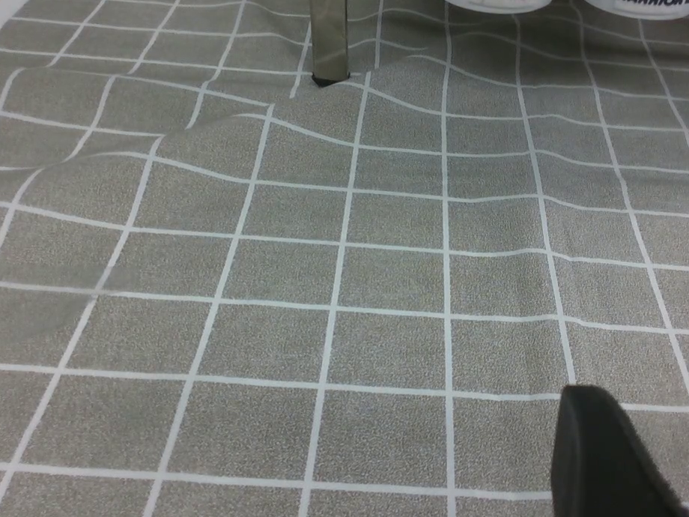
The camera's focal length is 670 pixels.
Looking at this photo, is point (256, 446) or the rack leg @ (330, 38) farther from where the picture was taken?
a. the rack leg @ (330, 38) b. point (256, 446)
a
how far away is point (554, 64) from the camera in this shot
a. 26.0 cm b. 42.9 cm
b
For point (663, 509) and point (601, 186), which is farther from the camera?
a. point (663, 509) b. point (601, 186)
b
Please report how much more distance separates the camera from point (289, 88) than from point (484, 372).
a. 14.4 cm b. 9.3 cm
a
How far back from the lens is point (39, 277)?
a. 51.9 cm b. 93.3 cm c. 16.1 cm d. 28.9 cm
d
